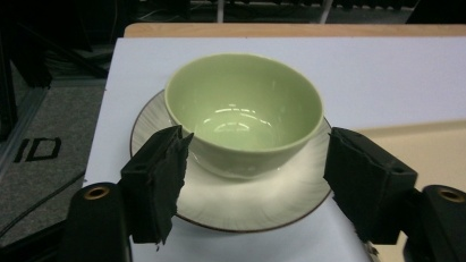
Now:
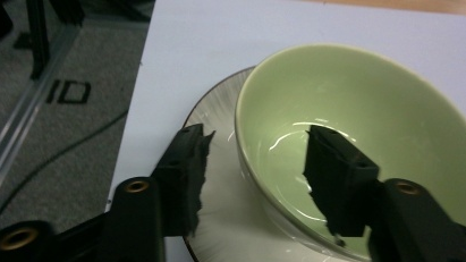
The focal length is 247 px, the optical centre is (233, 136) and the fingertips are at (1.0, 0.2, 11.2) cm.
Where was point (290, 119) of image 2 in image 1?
[210, 107]
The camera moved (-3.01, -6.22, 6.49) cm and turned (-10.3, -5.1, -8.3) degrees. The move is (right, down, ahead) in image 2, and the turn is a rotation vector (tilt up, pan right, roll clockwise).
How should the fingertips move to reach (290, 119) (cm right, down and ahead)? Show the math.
In image 1: (210, 107)
Lens distortion: small
Without the rotation = (210, 107) rotated by (10.3, 5.1, 8.3) degrees = (239, 59)
Disparity in y = 59 − 119 = -60 px
Pixels from centre = 59 − 136 = -77 px
Depth = (focal length × move down − pixels from centre × move ahead) / disparity = (247 × (-6.22) − (-77) × 6.49) / (-60) = (-1536.34 − (-499.73)) / (-60) = -1036.61 / (-60) = 17.3 cm
Right of the camera = (x − centre x) × depth / focal length = (290 − 233) × 17.3 / 247 = 4.0 cm
Down from the camera = (y − centre y) × depth / focal length = (119 − 136) × 17.3 / 247 = -1.2 cm
From the fingertips = (right, down, depth) − fingertips = (4.0, -1.2, 17.3) − (1.0, 0.2, 11.2) = (3.0, -1.4, 6.1) cm
Would closing now pinch that exact spot? no
